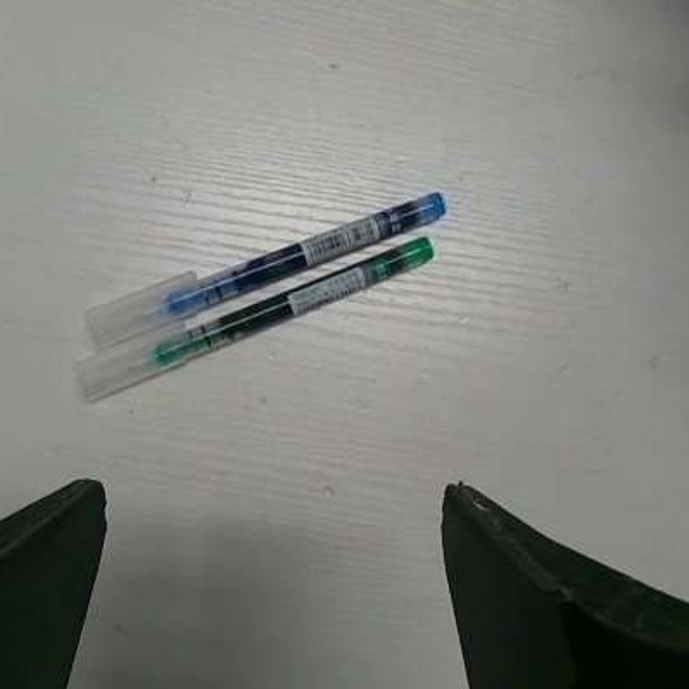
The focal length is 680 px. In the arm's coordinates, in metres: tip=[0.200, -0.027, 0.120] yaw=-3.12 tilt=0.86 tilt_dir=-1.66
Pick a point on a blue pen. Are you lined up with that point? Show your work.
Blue pen: at (178, 297)
Spot straight below the gripper: (247, 455)
Offset right in the image ≈ -0.026 m
Offset up in the image ≈ 0.059 m
Image right, in the arm's axes = (cos(yaw), sin(yaw)) = (cos(-3.12), sin(-3.12)) = (-1.000, -0.022)
Image up, in the arm's axes = (-sin(yaw), cos(yaw)) = (0.022, -1.000)
Move = offset right · image right + offset up · image up = -0.026 · (-1.000, -0.022) + 0.059 · (0.022, -1.000) = (0.027, -0.058) m
New position = tip + move = (0.200, -0.027) + (0.027, -0.058) = (0.227, -0.085) m
Length of the move = √(0.027² + (-0.058)²) = 0.064 m
Lined up (within 0.02 m)? 0.064 ≥ 0.02, so no
